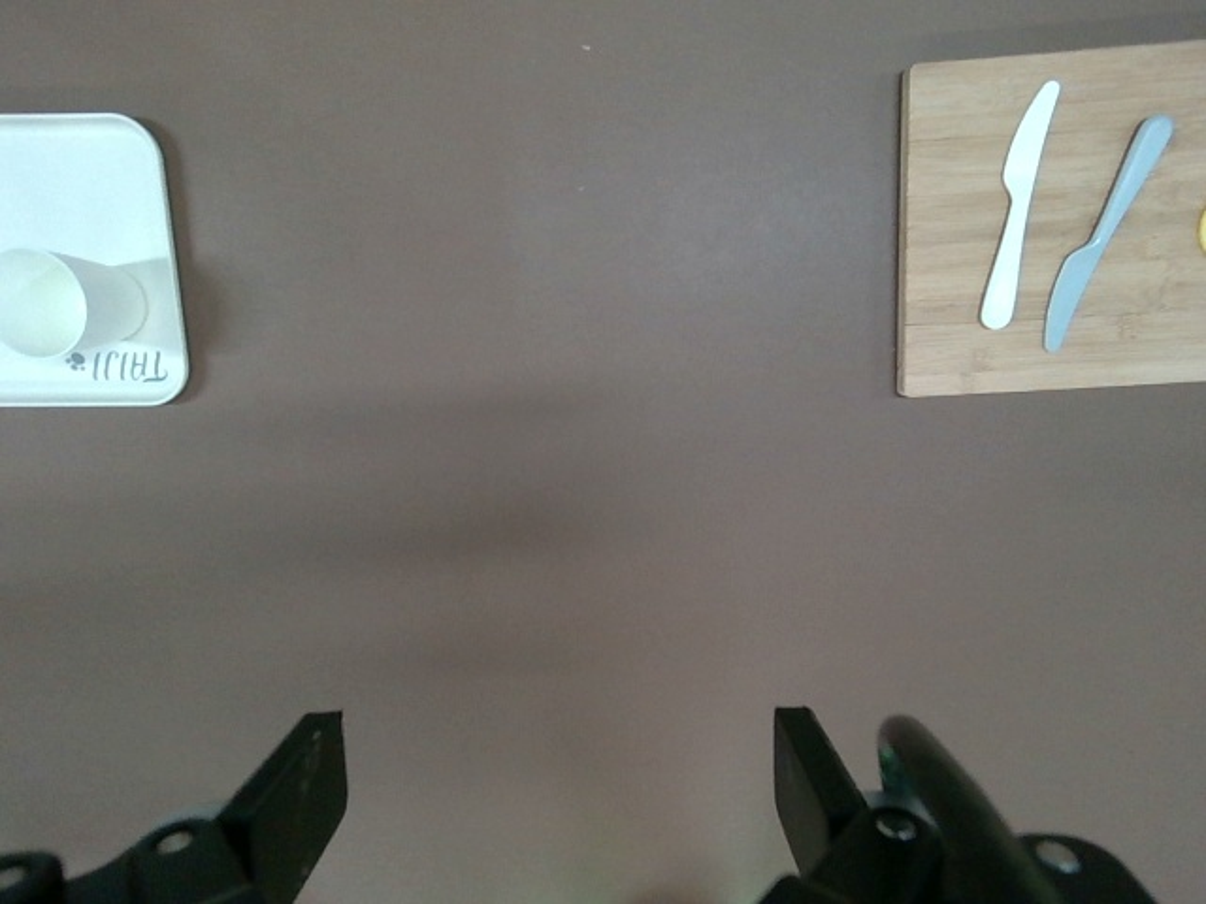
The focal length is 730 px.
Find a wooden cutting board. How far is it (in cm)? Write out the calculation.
Location: (1137, 330)
Edges: (1051, 55), (1051, 388)
Size in the image = 388 − 55 = 333 px
Real size ≈ 23.8 cm
Depth = focal length × real size / size in the image = 730 × 23.8 / 333 = 52.2 cm
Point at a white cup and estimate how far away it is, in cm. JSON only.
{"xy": [65, 302], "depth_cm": 55.7}
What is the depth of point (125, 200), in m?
0.556
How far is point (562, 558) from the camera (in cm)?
61.1
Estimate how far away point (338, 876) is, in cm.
68.6
